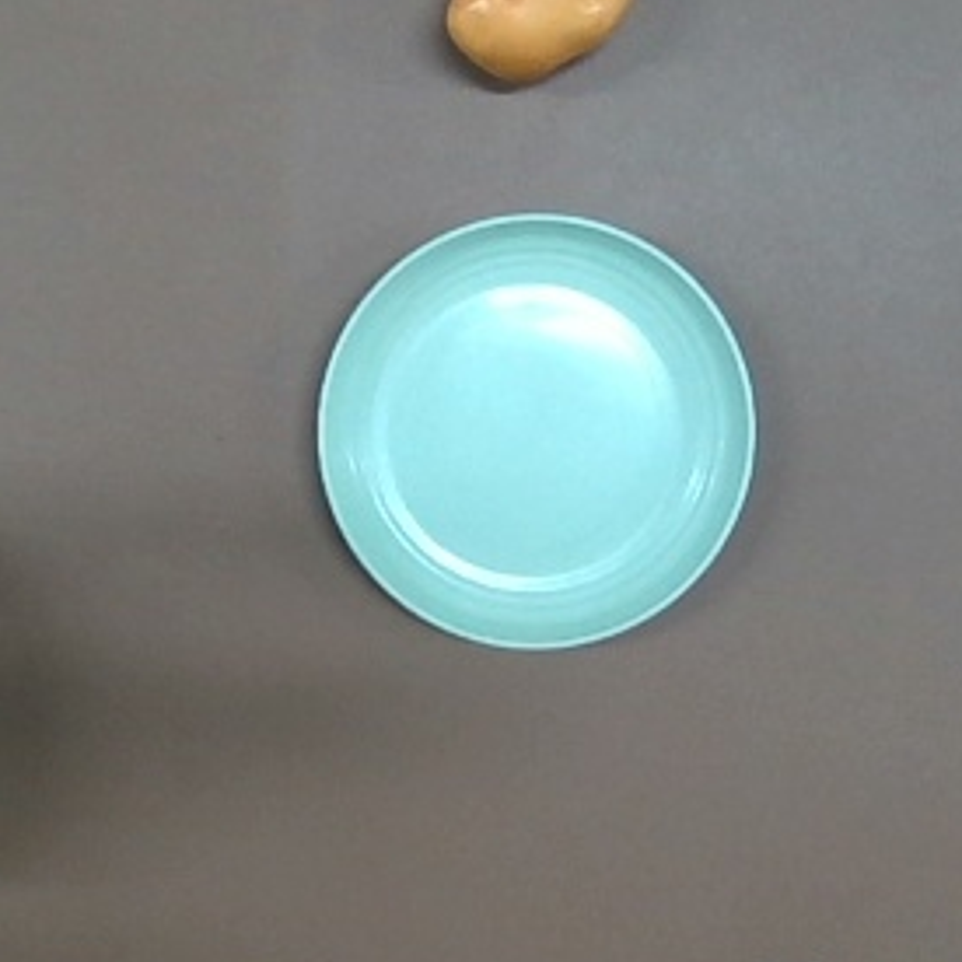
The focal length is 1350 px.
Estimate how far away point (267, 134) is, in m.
0.621
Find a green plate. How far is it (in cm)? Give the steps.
Position in the image: (533, 400)
Edges: (320, 432), (753, 432)
Span in pixels = 753 - 320 = 433 px
Real span ~ 19.7 cm
Distance = focal length * real span / span in pixels = 1350 * 19.7 / 433 = 61.4 cm
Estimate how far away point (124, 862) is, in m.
0.666
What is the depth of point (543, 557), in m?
0.636
